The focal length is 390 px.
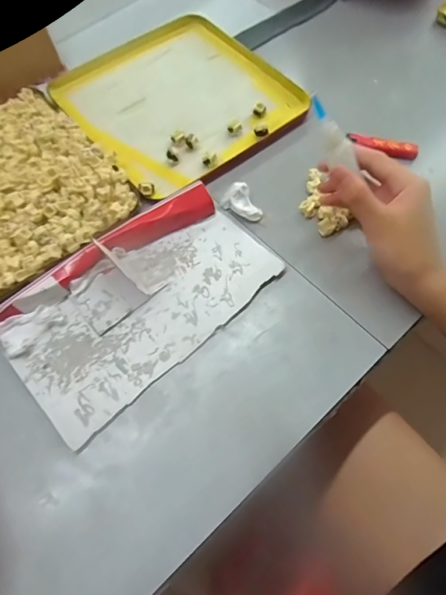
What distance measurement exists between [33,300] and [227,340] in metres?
0.173

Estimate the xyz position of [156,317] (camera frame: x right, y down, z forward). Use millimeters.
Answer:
(-60, 17, 349)

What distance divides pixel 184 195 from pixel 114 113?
7.30 inches

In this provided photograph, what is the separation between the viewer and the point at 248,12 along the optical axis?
58.8cm

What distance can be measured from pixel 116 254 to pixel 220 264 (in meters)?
0.097

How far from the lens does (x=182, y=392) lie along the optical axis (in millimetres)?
320

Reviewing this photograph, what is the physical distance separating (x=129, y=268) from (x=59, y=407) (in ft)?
0.438

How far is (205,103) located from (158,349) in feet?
1.052

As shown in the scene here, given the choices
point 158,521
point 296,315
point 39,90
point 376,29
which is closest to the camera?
point 158,521

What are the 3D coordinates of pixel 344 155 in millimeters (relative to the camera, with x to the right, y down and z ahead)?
(96, -112, 308)

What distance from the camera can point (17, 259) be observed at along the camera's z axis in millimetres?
356

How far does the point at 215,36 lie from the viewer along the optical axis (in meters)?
0.509

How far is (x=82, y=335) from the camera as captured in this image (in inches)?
13.45

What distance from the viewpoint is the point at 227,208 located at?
40.3cm

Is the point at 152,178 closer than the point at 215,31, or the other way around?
the point at 152,178

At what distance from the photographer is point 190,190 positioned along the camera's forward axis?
0.382 m

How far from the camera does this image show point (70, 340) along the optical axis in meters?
0.340

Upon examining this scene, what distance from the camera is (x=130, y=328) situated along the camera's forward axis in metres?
0.344

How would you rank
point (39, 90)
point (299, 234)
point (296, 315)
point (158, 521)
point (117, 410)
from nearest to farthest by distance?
point (158, 521), point (117, 410), point (296, 315), point (299, 234), point (39, 90)

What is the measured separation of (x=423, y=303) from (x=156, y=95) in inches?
15.40

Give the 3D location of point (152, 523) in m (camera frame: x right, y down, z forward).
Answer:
(-0.051, 0.163, 0.281)

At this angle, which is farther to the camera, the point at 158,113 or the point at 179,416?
the point at 158,113

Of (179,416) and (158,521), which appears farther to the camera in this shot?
(179,416)
